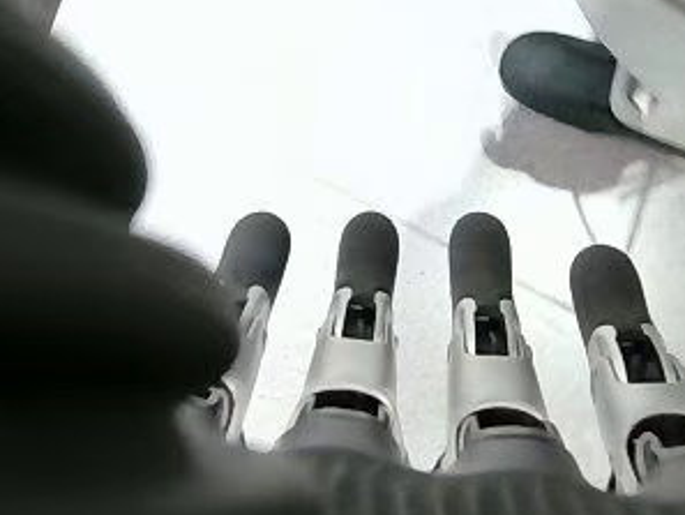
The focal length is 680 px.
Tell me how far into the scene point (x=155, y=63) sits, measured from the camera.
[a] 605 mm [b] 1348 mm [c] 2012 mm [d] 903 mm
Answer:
[a] 605 mm
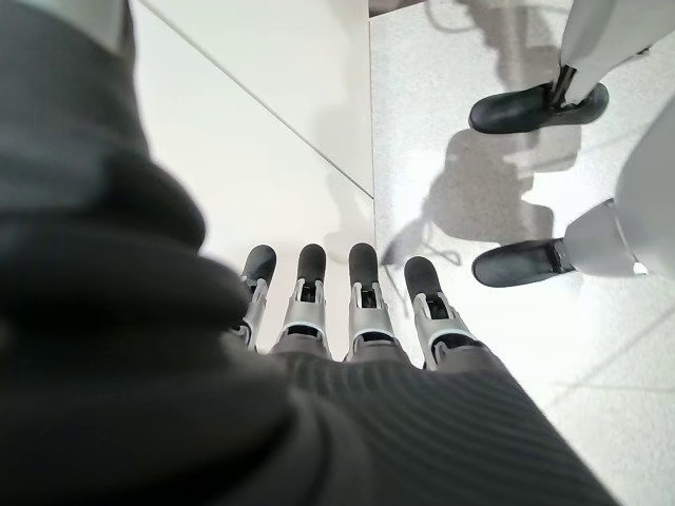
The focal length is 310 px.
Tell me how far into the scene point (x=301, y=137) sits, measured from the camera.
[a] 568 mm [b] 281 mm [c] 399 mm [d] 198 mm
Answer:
[b] 281 mm
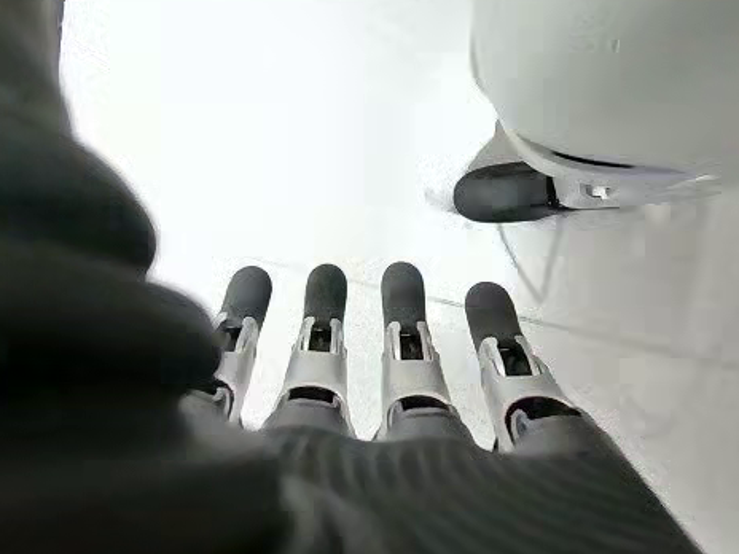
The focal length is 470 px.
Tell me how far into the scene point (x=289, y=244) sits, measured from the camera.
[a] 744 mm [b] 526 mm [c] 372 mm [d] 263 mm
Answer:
[b] 526 mm
